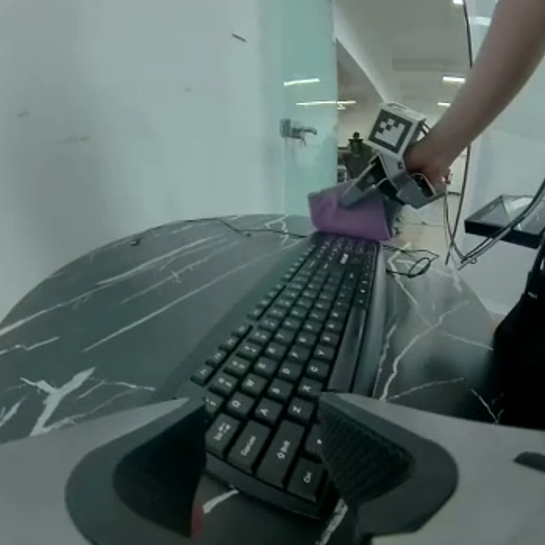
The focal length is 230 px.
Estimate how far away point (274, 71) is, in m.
0.873
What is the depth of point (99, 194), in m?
0.503
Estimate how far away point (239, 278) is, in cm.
36.0
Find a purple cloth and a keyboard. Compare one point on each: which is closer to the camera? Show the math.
Purple cloth: pixel (366, 220), depth ≈ 42.0 cm
Keyboard: pixel (303, 338), depth ≈ 21.0 cm
Depths: 21.0 < 42.0
Closer to the camera: keyboard
